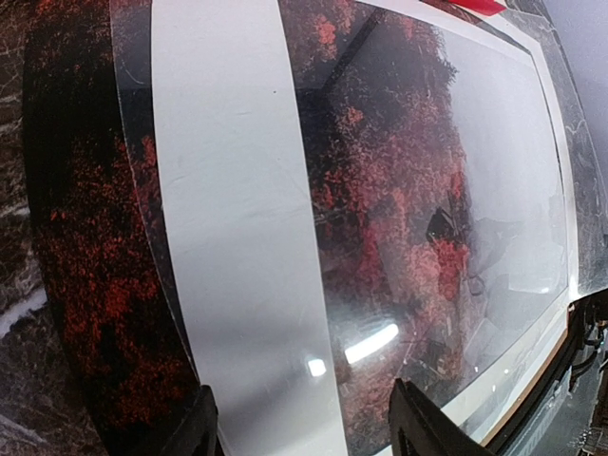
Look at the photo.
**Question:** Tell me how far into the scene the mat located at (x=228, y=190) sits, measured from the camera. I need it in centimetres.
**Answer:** about 10.2 cm

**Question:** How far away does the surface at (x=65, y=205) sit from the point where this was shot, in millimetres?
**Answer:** about 80 mm

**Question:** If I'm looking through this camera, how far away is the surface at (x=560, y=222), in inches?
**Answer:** about 9.5 in

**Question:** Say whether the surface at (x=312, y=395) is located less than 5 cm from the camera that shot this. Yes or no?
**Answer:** no

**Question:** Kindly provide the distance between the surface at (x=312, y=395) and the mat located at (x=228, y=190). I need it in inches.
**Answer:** about 3.2 in

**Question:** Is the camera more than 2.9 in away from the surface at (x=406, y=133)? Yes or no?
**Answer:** yes

